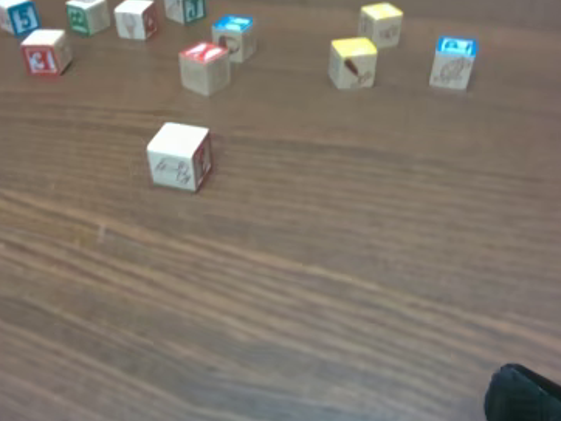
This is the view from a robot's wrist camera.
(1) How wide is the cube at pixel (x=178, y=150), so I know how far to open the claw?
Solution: about 4.1cm
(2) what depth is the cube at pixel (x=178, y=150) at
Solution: about 30.4cm
